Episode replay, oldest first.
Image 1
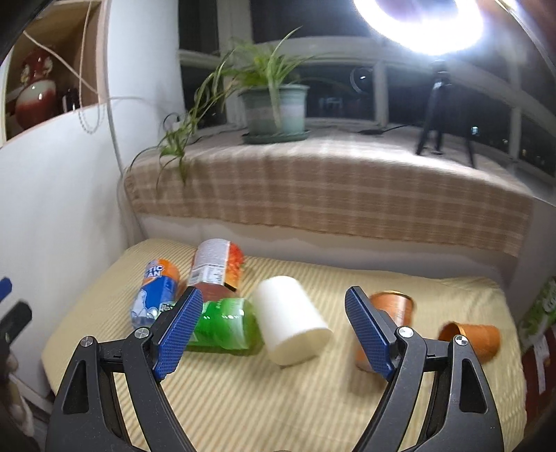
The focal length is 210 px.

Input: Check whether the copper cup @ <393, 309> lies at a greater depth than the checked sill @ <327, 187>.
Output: no
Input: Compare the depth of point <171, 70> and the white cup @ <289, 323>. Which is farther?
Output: point <171, 70>
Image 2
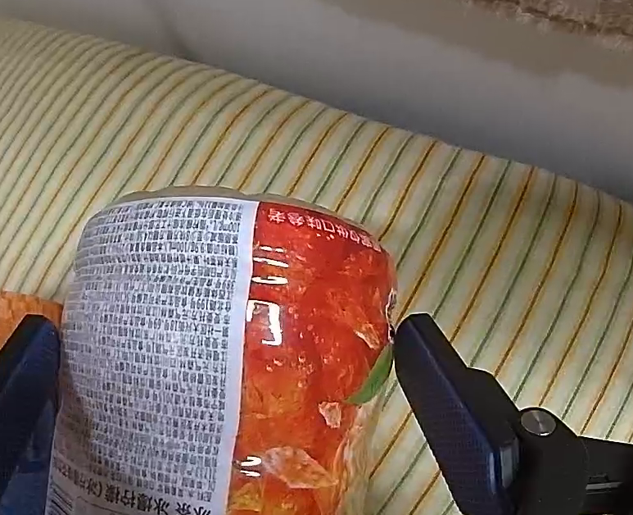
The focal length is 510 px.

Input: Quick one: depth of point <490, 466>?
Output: 3.0 inches
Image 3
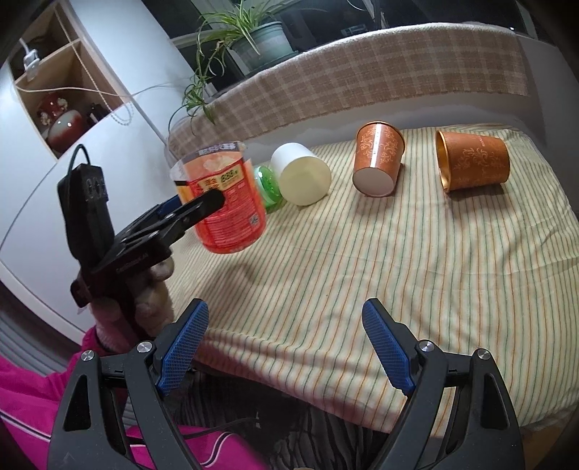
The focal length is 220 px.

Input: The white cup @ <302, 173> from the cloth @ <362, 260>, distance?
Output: 5.5 inches
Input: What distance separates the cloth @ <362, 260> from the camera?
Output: 8.5 inches
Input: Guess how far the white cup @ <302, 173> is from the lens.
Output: 11.2 inches
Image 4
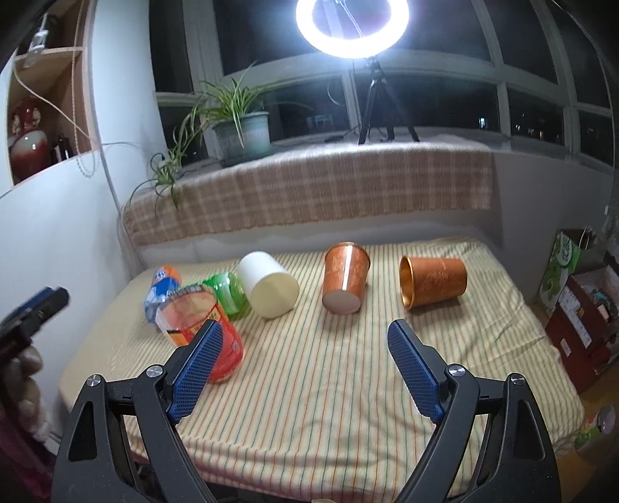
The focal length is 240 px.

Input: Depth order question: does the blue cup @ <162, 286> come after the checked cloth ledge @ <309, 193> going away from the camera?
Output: no
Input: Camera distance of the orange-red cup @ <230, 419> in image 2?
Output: 3.3 inches
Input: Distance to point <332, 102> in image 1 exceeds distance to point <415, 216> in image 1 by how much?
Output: 24.0 inches
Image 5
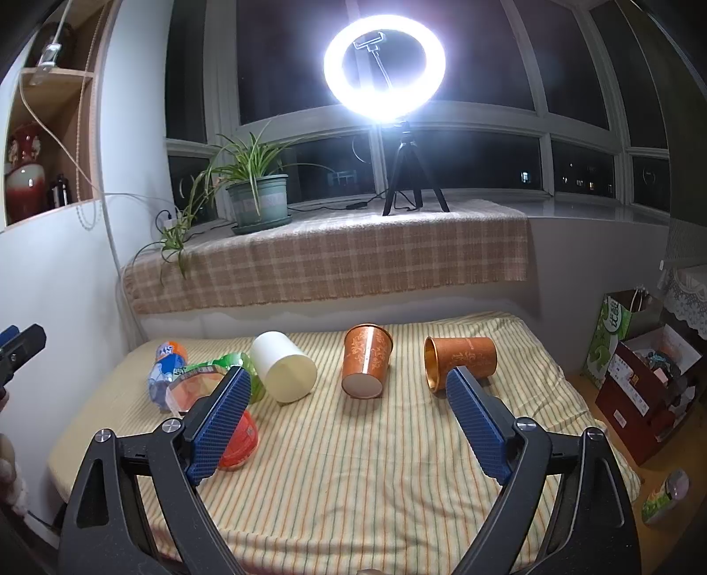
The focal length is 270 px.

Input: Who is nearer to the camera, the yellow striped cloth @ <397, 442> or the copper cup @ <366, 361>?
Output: the yellow striped cloth
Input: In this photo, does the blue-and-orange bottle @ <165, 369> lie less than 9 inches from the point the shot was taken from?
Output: no
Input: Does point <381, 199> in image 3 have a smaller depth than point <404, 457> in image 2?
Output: no
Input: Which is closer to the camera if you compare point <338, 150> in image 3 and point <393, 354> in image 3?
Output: point <393, 354> in image 3
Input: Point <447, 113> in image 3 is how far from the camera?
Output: 10.8 inches
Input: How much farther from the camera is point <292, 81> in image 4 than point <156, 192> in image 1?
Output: 19.3 inches
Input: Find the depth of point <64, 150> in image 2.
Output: 8.1 inches
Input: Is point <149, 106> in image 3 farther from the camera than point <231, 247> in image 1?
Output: yes
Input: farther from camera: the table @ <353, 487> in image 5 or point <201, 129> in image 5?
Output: point <201, 129> in image 5
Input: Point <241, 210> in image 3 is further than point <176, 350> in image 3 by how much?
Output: 5.1 inches
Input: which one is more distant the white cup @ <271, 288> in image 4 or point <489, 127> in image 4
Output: point <489, 127> in image 4
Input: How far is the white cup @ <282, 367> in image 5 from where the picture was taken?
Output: 12.9 inches
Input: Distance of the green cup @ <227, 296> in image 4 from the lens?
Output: 13.0 inches
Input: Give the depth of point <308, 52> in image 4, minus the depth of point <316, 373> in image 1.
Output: 24.5 inches
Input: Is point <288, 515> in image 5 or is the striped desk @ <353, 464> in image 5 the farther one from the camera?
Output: the striped desk @ <353, 464> in image 5
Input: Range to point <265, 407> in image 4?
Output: 8.6 inches
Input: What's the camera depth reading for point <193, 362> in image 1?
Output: 8.9 inches
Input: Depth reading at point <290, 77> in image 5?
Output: 37.4 inches
